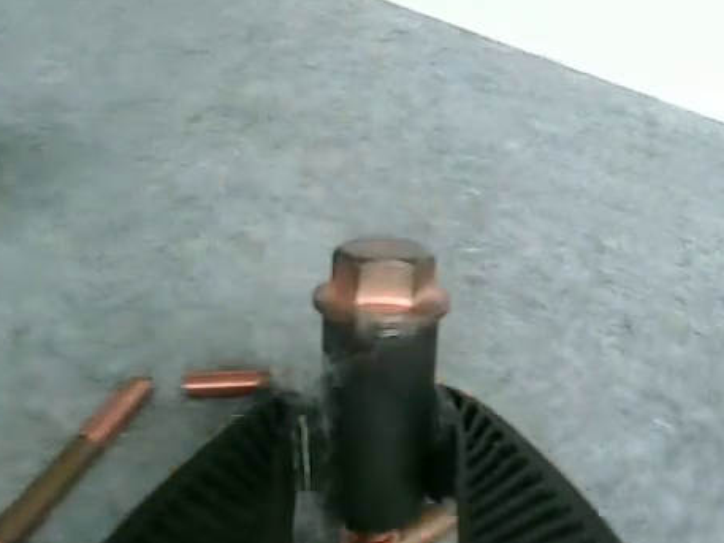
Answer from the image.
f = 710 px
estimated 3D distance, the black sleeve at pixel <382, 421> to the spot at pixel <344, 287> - 2.2 cm
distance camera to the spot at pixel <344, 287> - 11.4 cm
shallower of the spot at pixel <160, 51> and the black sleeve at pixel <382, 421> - the black sleeve at pixel <382, 421>
